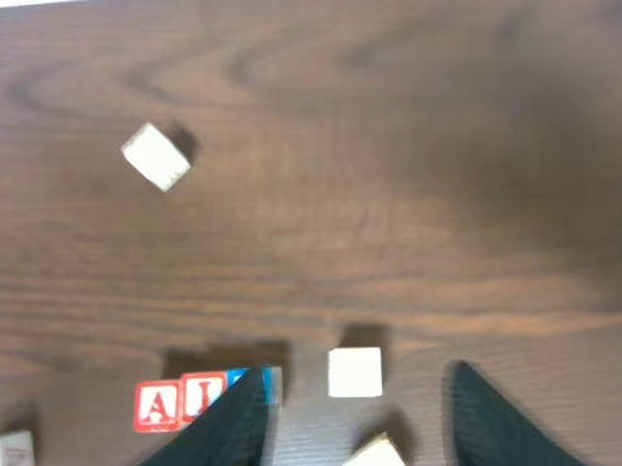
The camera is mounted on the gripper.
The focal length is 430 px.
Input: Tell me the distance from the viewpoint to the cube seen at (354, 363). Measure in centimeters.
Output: 27.8 cm
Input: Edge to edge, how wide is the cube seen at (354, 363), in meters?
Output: 0.033 m
